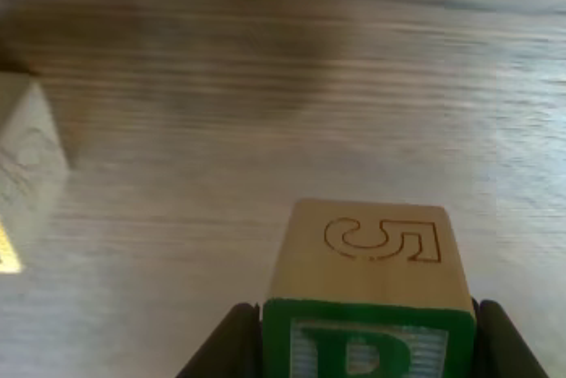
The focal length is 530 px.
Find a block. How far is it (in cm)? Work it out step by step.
Position in the image: (367, 325)
Opposite edges: (263, 312), (473, 323)
Apparent span = sqrt((473 - 263)^2 + (323 - 312)^2) = 210 px
Actual span: about 3.1 cm
Distance = focal length * actual span / apparent span = 530 * 3.1 / 210 = 7.8 cm
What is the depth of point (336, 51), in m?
0.112
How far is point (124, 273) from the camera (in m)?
0.160
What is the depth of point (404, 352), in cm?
7.7
